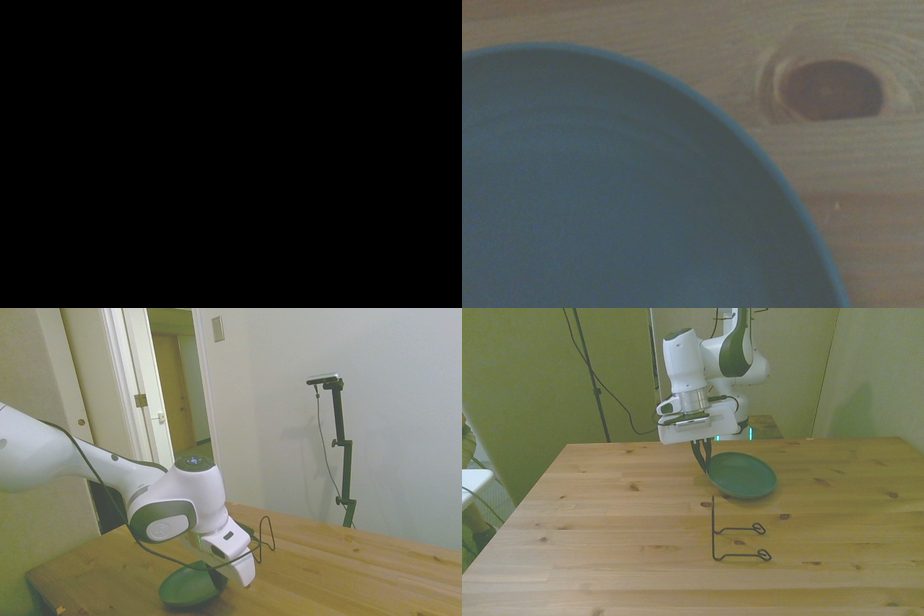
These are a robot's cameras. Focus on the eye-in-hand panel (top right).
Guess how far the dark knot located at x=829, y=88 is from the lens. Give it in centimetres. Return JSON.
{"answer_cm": 20.2}
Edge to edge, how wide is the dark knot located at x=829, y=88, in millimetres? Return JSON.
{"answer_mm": 19}
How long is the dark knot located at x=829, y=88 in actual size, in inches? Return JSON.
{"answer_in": 1.3}
